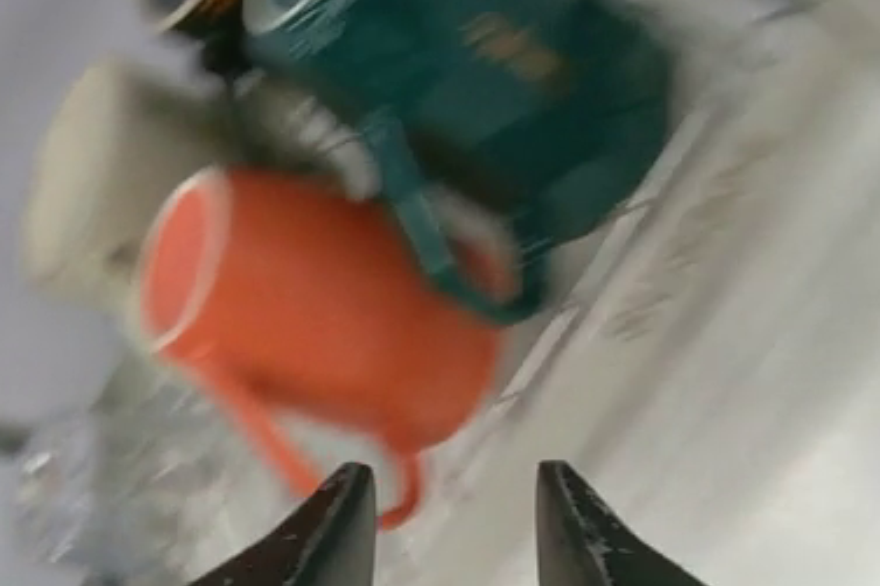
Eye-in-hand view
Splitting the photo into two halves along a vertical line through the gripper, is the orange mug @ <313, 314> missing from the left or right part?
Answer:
right
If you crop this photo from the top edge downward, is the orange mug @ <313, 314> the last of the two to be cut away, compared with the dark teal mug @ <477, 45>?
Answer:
yes
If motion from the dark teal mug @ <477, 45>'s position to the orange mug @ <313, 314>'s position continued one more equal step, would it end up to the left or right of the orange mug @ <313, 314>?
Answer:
left
